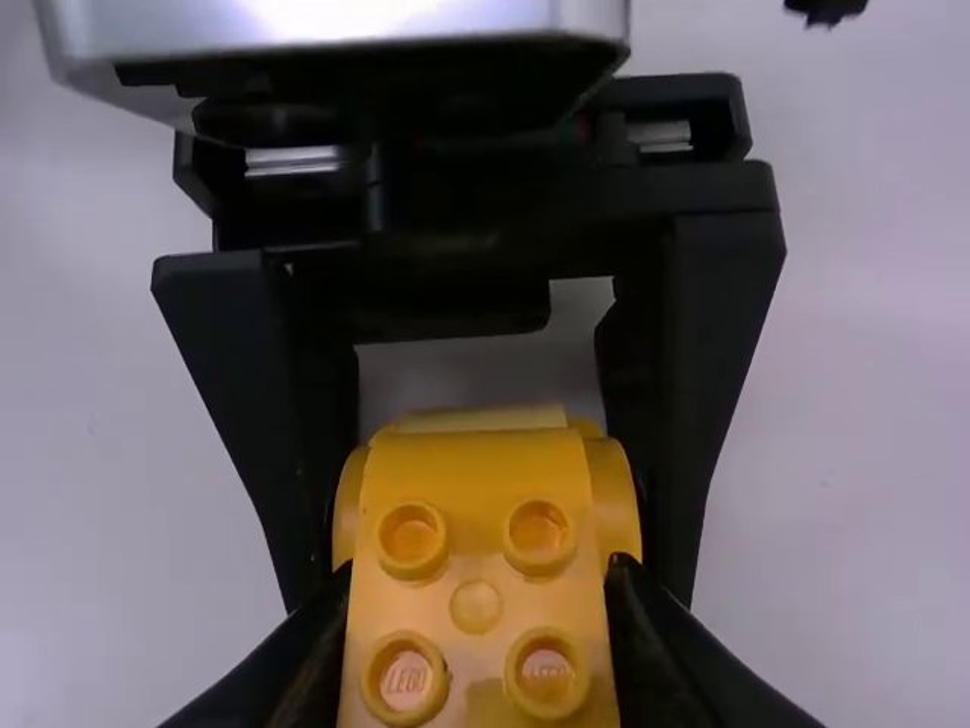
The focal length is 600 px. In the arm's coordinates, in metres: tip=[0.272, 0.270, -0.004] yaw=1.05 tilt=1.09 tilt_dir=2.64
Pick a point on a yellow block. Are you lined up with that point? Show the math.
Yellow block: at (479, 531)
Going straight down, the gripper lands at: (491, 589)
Offset right in the image ≈ -0.001 m
Offset up in the image ≈ 0.003 m
Image right, in the arm's axes = (cos(yaw), sin(yaw)) = (cos(1.05), sin(1.05)) = (0.498, 0.867)
Image up, in the arm's axes = (-sin(yaw), cos(yaw)) = (-0.867, 0.498)
Move = offset right × image right + offset up × image up = -0.001 × (0.498, 0.867) + 0.003 × (-0.867, 0.498) = (-0.003, 0.001) m
Goal = tip + move = (0.272, 0.270) + (-0.003, 0.001) = (0.269, 0.271) m
Length of the move = √((-0.003)² + 0.001²) = 0.003 m
Lined up (within 0.02 m)? 0.003 < 0.02, so yes
